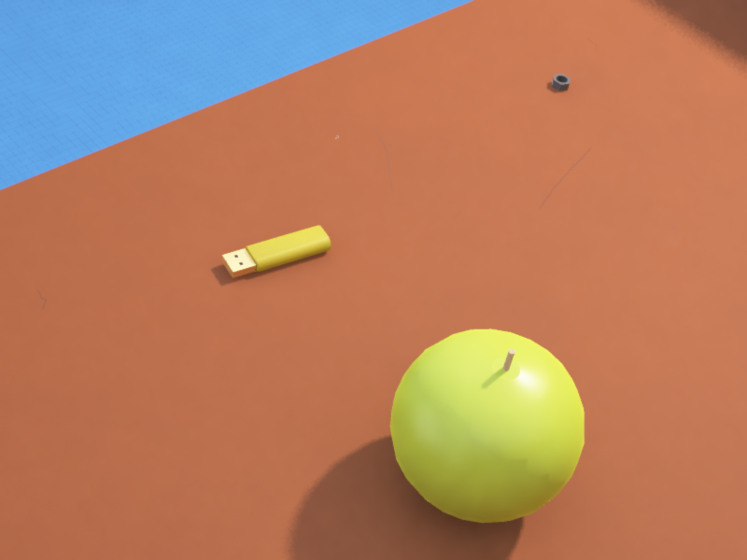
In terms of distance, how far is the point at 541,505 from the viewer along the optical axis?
45.0 centimetres

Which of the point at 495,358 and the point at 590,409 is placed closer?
the point at 495,358

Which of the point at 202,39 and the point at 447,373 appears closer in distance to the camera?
the point at 447,373

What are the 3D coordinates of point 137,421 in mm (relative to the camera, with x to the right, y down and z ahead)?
(-98, 59, 488)

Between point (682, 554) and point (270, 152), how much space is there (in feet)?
0.949

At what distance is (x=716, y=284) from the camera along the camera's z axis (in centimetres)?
59.4

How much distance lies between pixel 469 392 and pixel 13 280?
22.5 centimetres

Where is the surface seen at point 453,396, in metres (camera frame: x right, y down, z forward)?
(0.030, 0.043, 0.436)

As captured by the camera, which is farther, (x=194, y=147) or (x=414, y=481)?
(x=194, y=147)

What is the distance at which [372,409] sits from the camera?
50.9cm

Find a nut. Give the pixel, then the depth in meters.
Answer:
(560,82), 0.688 meters

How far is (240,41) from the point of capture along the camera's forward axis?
196.5cm

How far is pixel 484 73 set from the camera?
2.273 ft

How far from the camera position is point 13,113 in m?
1.762

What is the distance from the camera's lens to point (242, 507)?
467 millimetres

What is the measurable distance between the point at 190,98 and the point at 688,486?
1453 millimetres

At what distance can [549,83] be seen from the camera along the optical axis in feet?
2.279

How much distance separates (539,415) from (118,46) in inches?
63.38
